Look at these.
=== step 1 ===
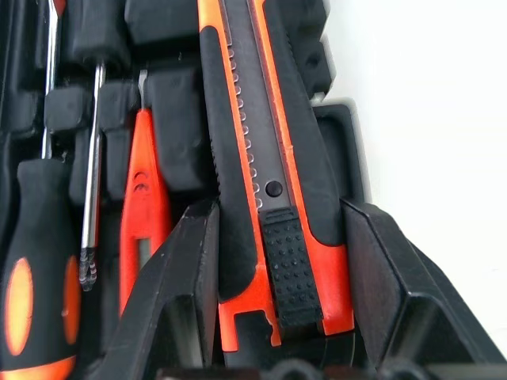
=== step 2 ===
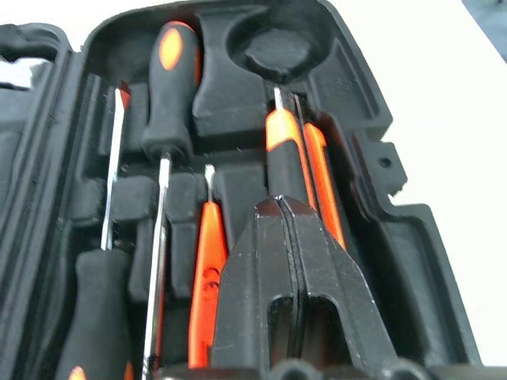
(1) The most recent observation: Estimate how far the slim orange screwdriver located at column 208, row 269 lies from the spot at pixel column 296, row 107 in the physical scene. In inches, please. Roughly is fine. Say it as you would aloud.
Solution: three inches
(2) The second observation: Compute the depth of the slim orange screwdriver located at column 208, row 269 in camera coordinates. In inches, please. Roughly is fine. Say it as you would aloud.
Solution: four inches
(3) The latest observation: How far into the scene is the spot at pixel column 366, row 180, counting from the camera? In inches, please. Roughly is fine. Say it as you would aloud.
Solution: five inches
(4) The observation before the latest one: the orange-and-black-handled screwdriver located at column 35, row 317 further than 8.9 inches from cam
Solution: no
